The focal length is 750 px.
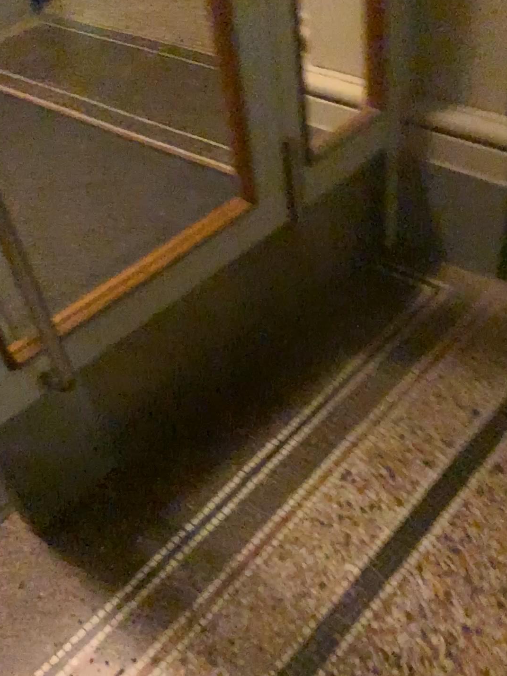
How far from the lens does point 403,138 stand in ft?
6.41

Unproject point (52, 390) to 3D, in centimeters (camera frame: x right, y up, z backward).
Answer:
(-38, -10, -145)

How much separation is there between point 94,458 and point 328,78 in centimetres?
117

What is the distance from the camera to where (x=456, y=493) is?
5.03 feet

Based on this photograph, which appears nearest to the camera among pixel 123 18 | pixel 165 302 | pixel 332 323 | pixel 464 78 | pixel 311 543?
pixel 311 543

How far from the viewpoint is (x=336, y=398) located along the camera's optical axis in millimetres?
1767

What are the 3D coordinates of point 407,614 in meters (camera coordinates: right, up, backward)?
(0.28, -0.50, -1.37)

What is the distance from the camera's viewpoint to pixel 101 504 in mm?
1624

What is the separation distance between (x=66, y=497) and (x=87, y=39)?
8.80ft

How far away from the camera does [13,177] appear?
2690 millimetres

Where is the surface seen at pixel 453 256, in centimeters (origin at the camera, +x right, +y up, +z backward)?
(54, 22, -203)

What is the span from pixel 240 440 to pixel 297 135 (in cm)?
71

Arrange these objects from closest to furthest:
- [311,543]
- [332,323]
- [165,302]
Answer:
[311,543], [165,302], [332,323]

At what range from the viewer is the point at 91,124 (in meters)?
2.93

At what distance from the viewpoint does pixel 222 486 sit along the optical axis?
63.9 inches

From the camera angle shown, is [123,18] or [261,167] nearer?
[261,167]

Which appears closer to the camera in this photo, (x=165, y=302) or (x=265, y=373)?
(x=165, y=302)

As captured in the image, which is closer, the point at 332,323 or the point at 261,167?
the point at 261,167

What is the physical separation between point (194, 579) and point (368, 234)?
3.54 ft

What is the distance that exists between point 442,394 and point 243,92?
802 millimetres

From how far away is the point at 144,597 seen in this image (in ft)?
4.78

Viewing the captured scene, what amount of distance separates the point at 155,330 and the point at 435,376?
67cm

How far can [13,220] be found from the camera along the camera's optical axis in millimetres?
2500
